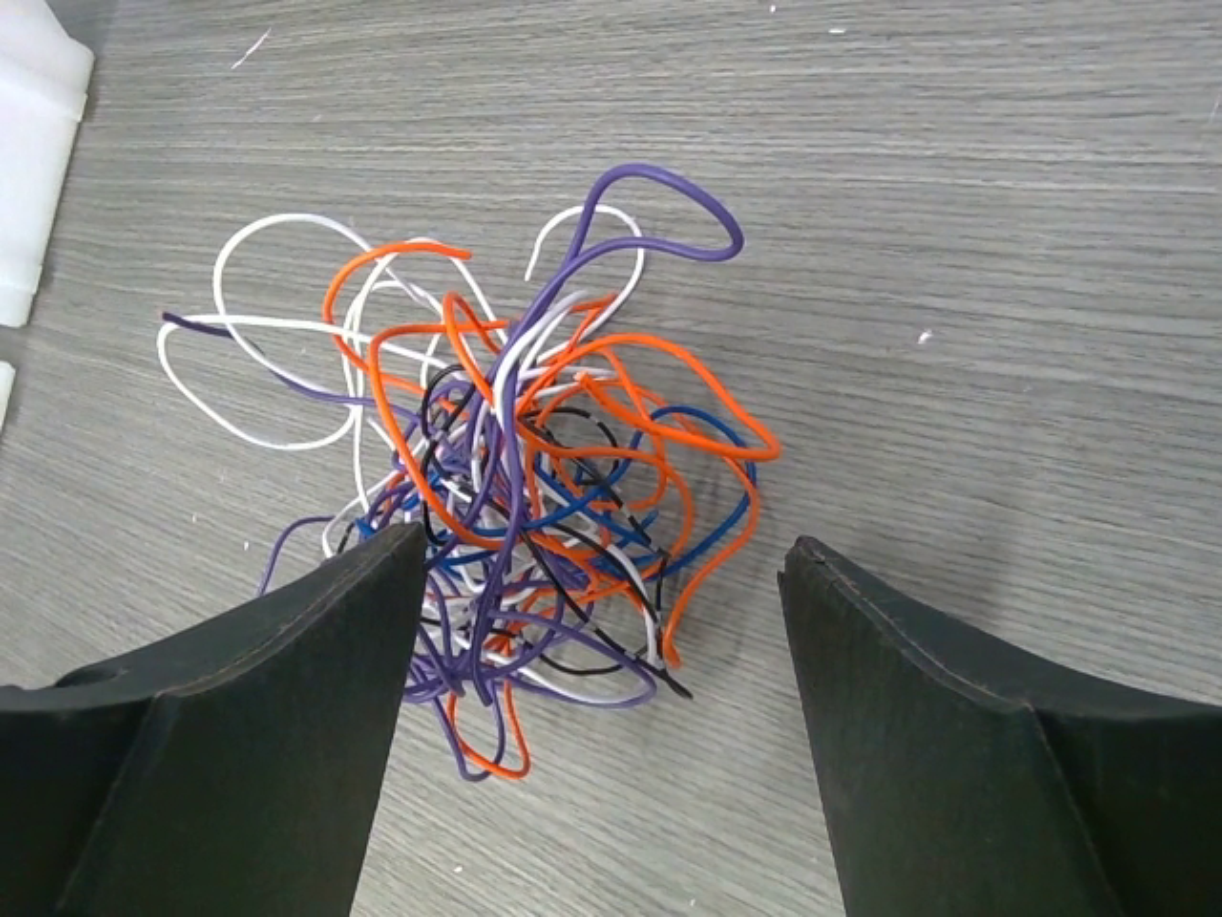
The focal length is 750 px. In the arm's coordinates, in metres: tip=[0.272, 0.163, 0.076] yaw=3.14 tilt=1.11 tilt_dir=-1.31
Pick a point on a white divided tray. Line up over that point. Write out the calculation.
White divided tray: at (44, 65)
Going straight down, the gripper lands at: (702, 559)
Gap right in the image ≈ -0.319 m
Gap up in the image ≈ 0.237 m
Image right, in the arm's axes = (cos(yaw), sin(yaw)) = (cos(3.14), sin(3.14)) = (-1.000, 0.002)
Image up, in the arm's axes = (-sin(yaw), cos(yaw)) = (-0.002, -1.000)
Move = gap right * image right + gap up * image up = -0.319 * (-1.000, 0.002) + 0.237 * (-0.002, -1.000) = (0.319, -0.238) m
Target = tip + move = (0.272, 0.163) + (0.319, -0.238) = (0.591, -0.075) m
Distance to move = sqrt(0.319^2 + (-0.238)^2) = 0.398 m
Lined up before moving (within 0.02 m)? 0.398 >= 0.02, so no
